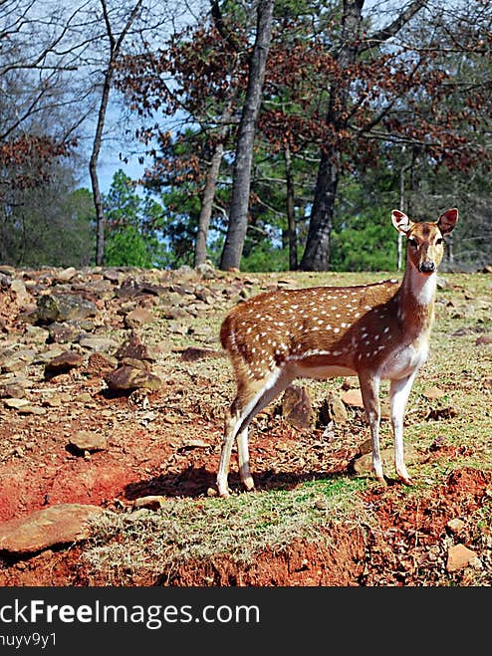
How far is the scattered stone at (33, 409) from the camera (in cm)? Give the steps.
Opposite edges: (17, 410), (46, 411)
Physical size ≈ 29.2 cm
Size in the image = √((46 - 17)² + (411 - 410)²) = 29 px
Focal length ≈ 950 px
Distance = focal length · physical size / size in the image = 950 · 29.2 / 29 = 956.6 cm
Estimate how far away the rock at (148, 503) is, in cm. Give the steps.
Opposite edges: (133, 502), (163, 503)
Physical size ≈ 22.9 cm
Size in the image = √((163 - 133)² + (503 - 502)²) = 30 px
Distance = focal length · physical size / size in the image = 950 · 22.9 / 30 = 725.2 cm
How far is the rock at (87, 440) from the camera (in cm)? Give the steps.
Opposite edges: (67, 444), (107, 444)
Physical size ≈ 35.9 cm
Size in the image = 107 - 67 = 40 px
Distance = focal length · physical size / size in the image = 950 · 35.9 / 40 = 852.6 cm
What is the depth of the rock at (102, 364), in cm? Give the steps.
Opposite edges: (84, 365), (117, 365)
Physical size ≈ 37.1 cm
Size in the image = 117 - 84 = 33 px
Distance = focal length · physical size / size in the image = 950 · 37.1 / 33 = 1068.0 cm
